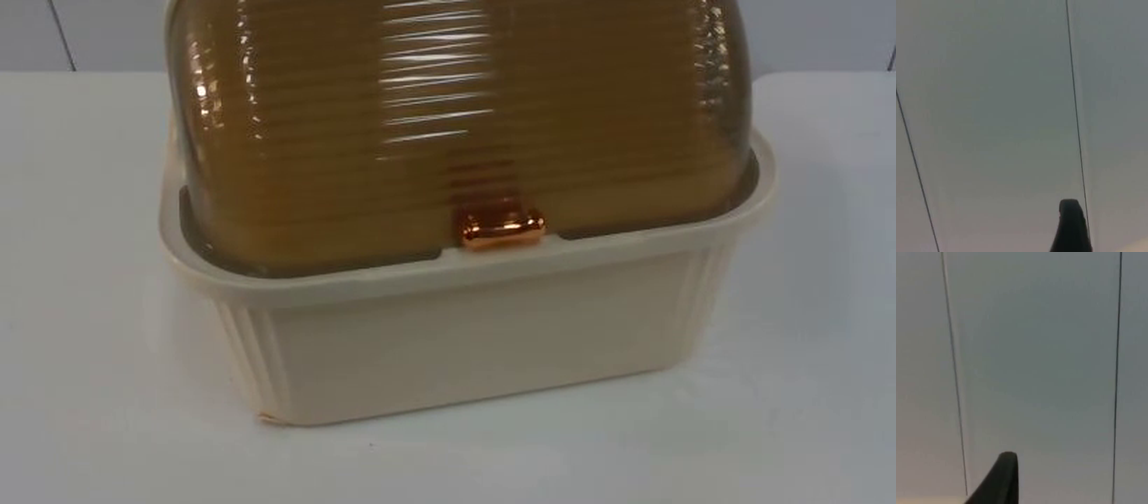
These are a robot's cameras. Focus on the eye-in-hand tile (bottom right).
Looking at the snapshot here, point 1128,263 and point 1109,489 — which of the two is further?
point 1109,489

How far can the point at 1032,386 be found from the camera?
0.622m

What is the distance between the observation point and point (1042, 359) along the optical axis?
1.989ft

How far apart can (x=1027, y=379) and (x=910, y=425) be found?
25.4 cm

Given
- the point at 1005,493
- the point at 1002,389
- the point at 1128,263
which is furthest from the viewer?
the point at 1002,389

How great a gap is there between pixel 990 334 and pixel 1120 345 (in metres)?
0.242

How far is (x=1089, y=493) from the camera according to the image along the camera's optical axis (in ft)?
2.268

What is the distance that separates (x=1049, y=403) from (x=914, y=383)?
26.5 cm

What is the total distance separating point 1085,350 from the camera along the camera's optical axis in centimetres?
60.1

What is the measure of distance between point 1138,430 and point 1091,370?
163mm

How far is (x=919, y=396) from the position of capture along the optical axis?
634mm

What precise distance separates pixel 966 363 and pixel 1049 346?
6.28 inches

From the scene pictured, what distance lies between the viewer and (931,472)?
0.685 metres

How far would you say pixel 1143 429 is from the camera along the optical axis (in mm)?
643

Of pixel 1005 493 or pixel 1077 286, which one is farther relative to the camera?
pixel 1077 286

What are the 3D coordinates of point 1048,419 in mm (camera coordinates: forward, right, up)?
(642, 54, -83)

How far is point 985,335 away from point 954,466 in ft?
0.954

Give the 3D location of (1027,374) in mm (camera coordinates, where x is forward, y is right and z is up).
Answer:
(615, 12, 6)

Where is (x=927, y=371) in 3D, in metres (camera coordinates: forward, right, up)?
(0.619, -0.180, 0.012)

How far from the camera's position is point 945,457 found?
26.55 inches

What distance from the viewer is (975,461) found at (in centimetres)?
67.4

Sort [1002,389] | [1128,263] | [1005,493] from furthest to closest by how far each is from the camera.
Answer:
[1002,389] > [1128,263] > [1005,493]

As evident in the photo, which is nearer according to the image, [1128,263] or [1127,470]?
[1128,263]
